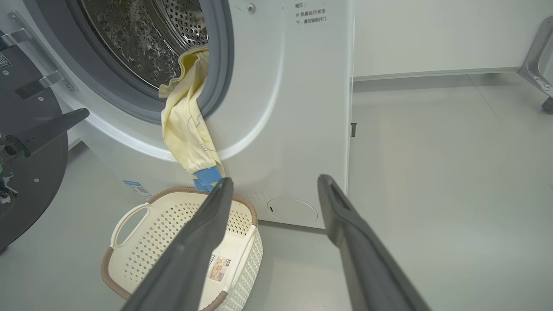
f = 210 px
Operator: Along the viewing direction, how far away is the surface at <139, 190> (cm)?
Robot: The camera is 59 centimeters from the surface at <139, 190>.
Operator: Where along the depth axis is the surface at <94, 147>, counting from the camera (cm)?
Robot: Around 49 centimeters.
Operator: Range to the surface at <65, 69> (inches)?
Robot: That's 14 inches.
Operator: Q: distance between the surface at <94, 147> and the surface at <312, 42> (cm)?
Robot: About 55 centimeters.
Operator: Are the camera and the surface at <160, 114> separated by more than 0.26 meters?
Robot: yes
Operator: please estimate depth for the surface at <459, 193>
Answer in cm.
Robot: The depth is 49 centimeters.
